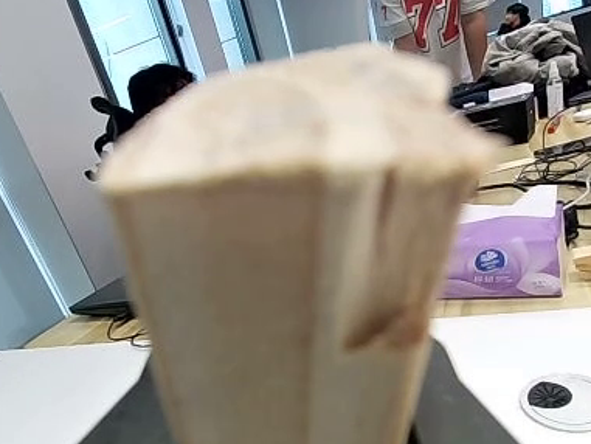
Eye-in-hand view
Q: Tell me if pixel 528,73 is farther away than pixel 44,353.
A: yep
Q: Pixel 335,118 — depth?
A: 0.045 m
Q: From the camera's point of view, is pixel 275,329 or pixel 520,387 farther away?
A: pixel 520,387
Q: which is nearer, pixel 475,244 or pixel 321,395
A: pixel 321,395
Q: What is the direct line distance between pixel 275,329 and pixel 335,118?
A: 0.021 m
